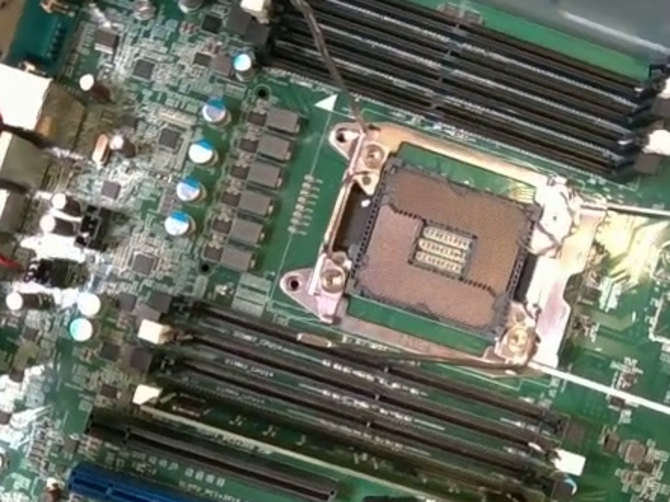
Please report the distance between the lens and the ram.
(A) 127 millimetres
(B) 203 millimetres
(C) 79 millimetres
B

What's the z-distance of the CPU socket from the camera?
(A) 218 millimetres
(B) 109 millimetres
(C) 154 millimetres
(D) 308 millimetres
A

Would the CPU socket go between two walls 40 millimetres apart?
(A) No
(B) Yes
A

